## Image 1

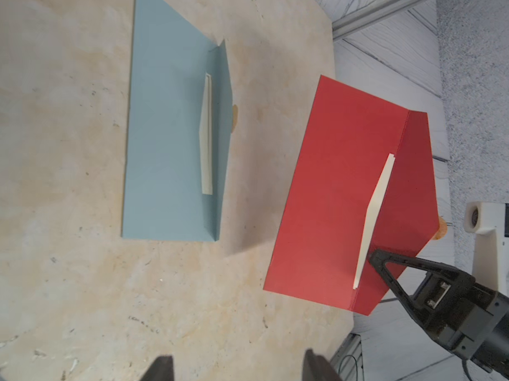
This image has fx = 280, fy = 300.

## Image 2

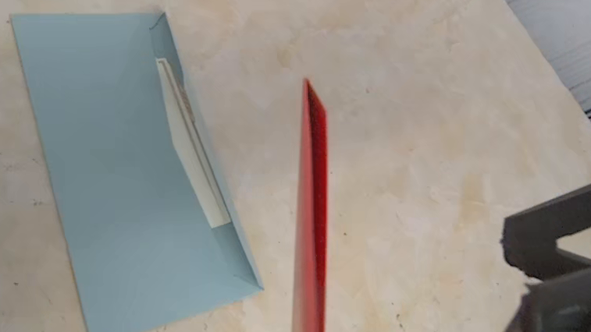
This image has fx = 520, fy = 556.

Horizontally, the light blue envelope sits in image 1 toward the left.
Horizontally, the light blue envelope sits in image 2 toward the left.
